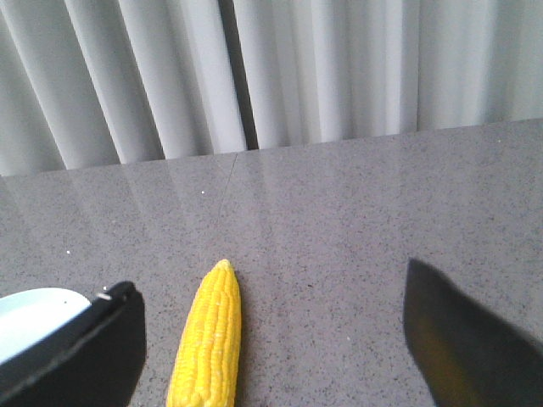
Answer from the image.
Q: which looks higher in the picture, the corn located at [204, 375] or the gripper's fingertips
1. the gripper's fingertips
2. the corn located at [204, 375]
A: 1.
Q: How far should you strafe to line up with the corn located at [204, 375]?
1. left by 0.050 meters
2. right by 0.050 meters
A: 1.
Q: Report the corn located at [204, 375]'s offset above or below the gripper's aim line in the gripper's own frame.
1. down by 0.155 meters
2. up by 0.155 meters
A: 1.
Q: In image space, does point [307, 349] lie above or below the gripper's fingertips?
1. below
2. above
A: 1.
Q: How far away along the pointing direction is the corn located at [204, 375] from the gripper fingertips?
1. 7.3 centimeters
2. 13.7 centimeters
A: 2.
